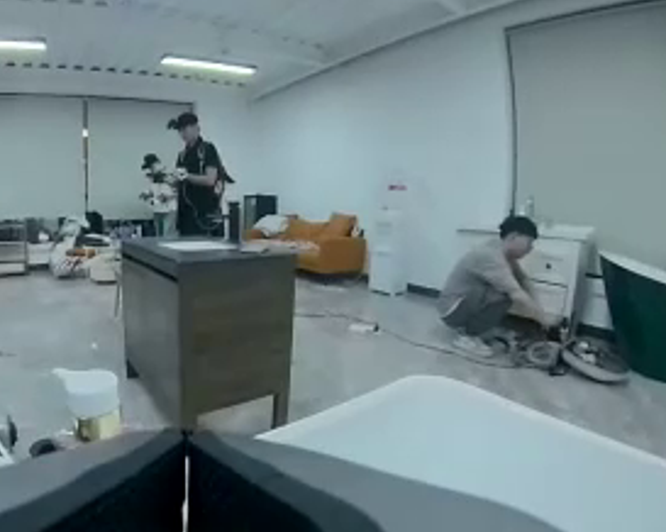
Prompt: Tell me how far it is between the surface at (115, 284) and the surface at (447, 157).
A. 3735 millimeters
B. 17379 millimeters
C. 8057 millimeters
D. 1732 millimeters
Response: A.

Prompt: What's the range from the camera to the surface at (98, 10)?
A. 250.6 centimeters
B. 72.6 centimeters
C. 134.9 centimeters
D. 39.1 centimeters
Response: A.

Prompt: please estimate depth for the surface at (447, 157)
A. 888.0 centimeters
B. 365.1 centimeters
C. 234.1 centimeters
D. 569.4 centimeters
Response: B.

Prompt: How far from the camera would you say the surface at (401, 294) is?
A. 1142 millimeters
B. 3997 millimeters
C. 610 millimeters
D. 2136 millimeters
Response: B.

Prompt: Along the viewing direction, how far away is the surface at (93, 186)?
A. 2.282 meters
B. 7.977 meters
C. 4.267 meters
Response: C.

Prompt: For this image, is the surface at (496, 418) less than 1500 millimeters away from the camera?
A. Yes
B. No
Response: A.

